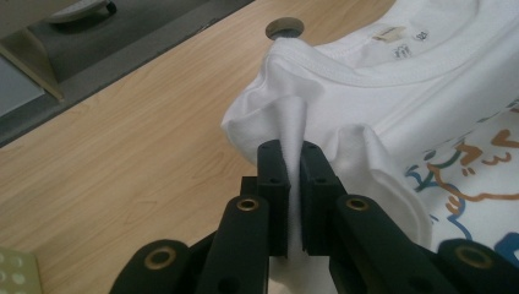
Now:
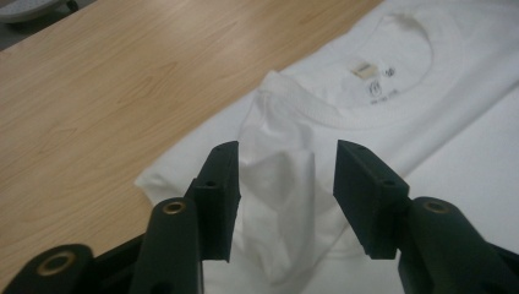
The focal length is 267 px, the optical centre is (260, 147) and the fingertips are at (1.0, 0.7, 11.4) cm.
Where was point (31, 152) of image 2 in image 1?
[117, 221]
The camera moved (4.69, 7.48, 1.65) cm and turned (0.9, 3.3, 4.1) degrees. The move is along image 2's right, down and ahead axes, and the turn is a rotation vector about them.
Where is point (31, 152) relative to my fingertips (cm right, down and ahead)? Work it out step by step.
Same point in image 1: (117, 221)
Lens distortion: small
With the camera's turn undone = (117, 221) rotated by (-0.9, -3.3, -4.1) degrees = (102, 239)
Shift in y = 239 - 152 = 87 px
Pixels from centre = 239 - 147 = 92 px
Depth = (focal length * move down - pixels from centre * move ahead) / shift = (267 * 7.48 - 92 * 1.65) / 87 = (1997.16 - 151.8) / 87 = 1845.36 / 87 = 21.2 cm
Right of the camera ≈ -18.4 cm
Down from the camera ≈ 0.4 cm
Offset = (right, down, depth) - fingertips = (-18.4, 0.4, 21.2) - (1.0, 0.7, 11.4) = (-19.4, -0.3, 9.8) cm
If I closed now, would that point be between the fingertips? no
